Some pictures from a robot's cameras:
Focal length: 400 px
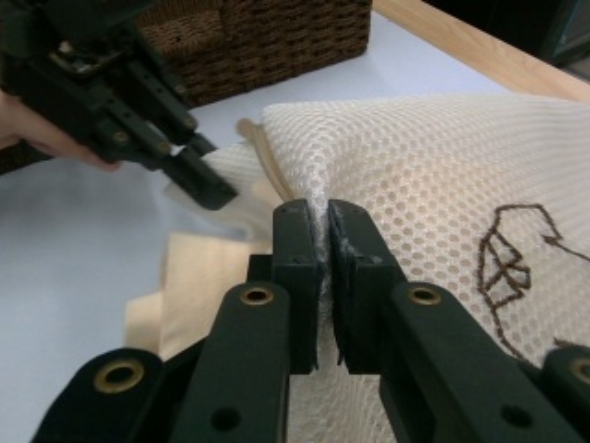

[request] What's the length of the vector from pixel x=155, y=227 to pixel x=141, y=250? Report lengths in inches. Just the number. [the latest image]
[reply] 0.8
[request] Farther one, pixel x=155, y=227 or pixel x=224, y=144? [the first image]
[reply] pixel x=224, y=144
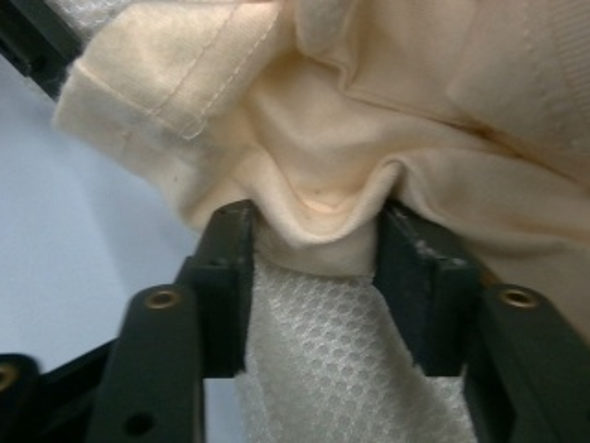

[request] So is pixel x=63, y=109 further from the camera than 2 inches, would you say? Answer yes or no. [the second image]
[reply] yes
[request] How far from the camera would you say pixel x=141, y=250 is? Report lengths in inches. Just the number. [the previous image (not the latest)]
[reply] 10.8
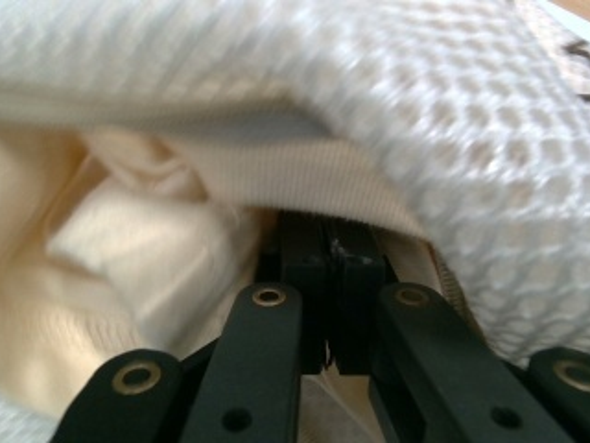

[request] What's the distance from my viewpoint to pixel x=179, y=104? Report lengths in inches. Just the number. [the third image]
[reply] 3.0
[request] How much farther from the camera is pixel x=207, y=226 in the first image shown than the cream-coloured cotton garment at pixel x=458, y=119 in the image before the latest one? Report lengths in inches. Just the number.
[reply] 7.9
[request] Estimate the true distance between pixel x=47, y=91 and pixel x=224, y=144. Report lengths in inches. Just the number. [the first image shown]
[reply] 6.5
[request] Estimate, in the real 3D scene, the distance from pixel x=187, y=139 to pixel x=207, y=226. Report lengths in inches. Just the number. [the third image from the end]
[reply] 2.7
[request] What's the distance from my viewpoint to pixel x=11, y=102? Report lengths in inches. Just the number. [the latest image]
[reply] 3.4
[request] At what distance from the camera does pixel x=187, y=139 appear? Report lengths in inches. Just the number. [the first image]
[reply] 9.4
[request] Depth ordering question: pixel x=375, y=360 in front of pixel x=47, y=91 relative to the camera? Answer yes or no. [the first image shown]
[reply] yes
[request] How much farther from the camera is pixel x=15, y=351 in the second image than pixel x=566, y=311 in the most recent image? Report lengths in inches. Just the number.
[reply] 1.9
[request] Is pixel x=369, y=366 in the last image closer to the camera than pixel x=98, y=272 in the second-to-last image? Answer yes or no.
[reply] yes
